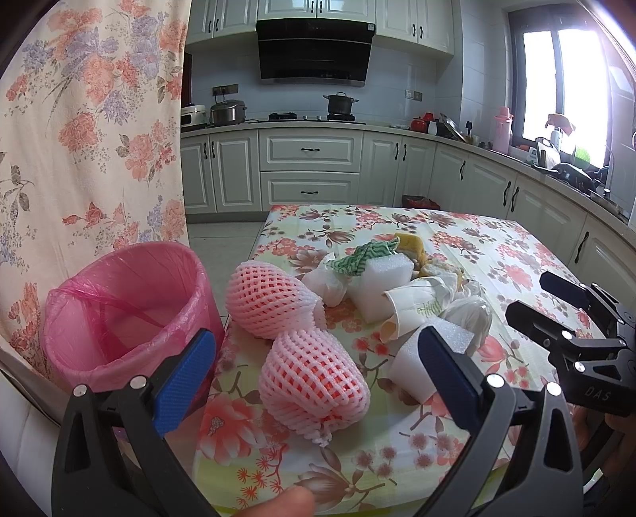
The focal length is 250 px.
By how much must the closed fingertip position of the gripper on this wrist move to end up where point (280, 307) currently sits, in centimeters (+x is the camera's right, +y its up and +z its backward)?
(-3.4, -0.9, -10.1)

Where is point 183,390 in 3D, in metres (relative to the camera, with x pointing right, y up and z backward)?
(-0.052, -0.050, -0.076)

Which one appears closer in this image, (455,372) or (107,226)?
(455,372)

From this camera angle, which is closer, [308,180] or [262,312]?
[262,312]

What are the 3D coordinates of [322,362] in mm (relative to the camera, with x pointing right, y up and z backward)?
(5, -78, -180)

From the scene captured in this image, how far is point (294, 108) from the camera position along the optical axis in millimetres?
1870

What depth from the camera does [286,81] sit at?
68.25 inches

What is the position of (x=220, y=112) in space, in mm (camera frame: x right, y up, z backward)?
(-740, 1144, -1523)

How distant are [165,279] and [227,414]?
0.24 m

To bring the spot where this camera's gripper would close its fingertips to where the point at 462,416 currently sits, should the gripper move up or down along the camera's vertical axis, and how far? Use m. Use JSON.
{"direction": "down", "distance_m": 0.019}

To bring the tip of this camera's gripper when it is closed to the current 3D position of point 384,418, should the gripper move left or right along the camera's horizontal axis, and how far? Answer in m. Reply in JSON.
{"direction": "right", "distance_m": 0.066}

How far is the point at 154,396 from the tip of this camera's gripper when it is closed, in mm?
90

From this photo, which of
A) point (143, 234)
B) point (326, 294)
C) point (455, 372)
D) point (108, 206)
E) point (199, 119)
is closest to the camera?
point (455, 372)

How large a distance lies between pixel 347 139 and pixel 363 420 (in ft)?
5.67

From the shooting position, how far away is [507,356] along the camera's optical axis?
0.23m

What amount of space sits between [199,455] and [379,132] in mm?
1865

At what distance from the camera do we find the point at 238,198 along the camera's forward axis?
1809 millimetres

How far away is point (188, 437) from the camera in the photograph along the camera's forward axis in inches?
6.95

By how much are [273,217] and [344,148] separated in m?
1.32

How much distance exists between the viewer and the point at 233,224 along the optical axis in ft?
6.22

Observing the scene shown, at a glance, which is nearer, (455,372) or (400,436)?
(455,372)

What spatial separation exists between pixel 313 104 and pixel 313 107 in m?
0.02

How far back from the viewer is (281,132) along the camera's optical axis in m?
1.54

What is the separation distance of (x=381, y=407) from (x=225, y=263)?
1.41 m

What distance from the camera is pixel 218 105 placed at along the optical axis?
1.51m

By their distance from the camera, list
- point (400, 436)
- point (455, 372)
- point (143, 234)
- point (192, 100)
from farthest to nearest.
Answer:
1. point (192, 100)
2. point (143, 234)
3. point (400, 436)
4. point (455, 372)

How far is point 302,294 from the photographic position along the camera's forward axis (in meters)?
0.24
